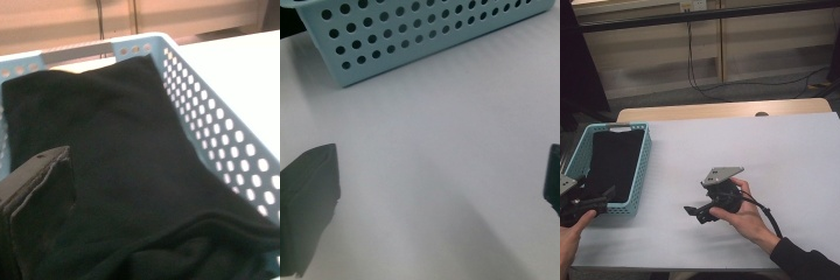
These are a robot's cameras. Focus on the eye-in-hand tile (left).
depth to the basket seen at <221, 117> ... 0.201 metres
the spot at <222, 144> depth (from camera) ... 0.207 metres
the cloth seen at <110, 134> depth from viewpoint ... 0.265 metres
distance from camera to the spot at <244, 185> ... 0.184 metres
depth to the spot at <48, 161> ... 0.084 metres
larger camera distance the spot at <244, 141> or the spot at <32, 249> ... the spot at <244, 141>
